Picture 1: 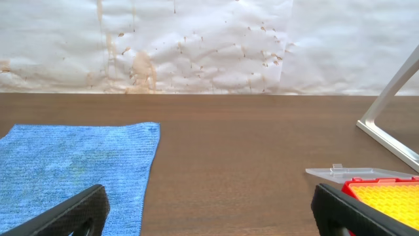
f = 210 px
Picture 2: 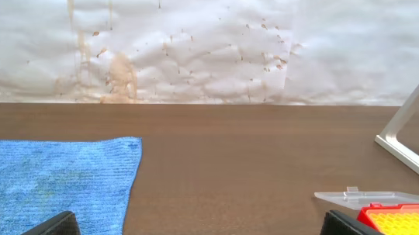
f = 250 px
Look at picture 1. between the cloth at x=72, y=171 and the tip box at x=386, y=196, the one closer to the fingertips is the tip box.
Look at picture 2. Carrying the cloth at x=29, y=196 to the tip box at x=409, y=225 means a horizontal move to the right in the frame.
